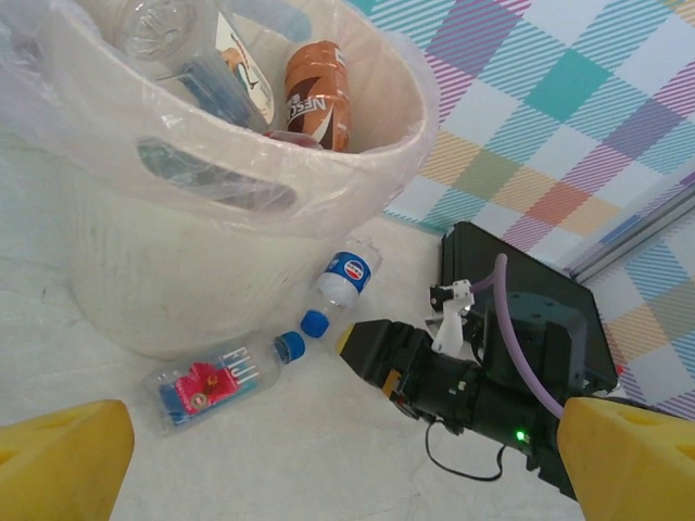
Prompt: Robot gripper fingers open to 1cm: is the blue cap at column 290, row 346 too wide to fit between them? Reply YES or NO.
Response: YES

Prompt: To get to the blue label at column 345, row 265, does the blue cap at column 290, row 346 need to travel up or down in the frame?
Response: up

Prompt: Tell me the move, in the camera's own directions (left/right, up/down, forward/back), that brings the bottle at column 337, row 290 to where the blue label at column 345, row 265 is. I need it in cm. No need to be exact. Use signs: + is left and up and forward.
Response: [-1, 3, 2]

